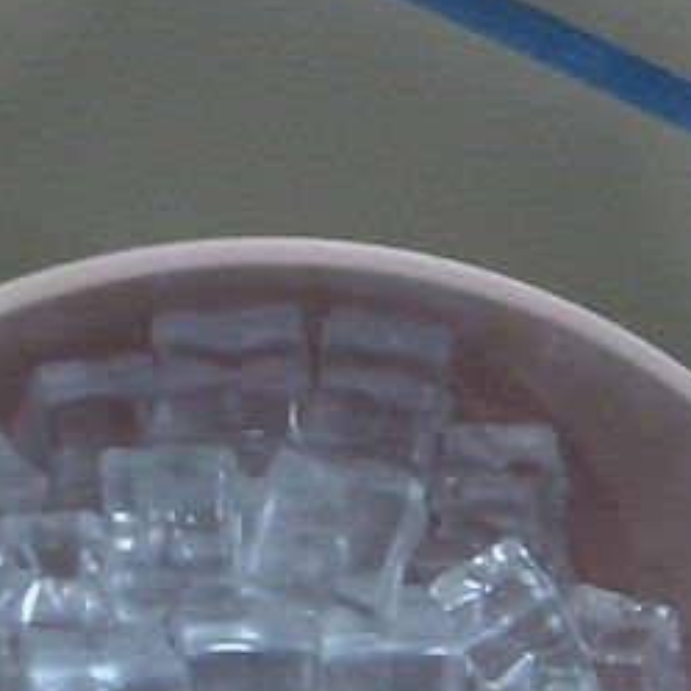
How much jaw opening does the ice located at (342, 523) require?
2.5 centimeters.

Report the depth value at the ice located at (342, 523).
20.3 centimeters.

